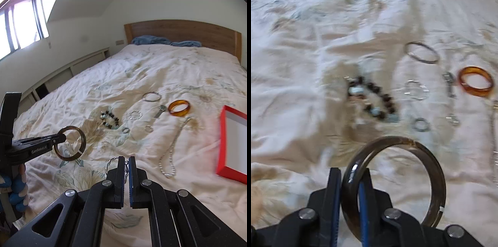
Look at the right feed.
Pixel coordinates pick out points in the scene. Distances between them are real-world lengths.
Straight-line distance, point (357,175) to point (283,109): 14.6 centimetres.
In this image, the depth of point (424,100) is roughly 30.1 centimetres.
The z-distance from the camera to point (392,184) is 21.3 centimetres.
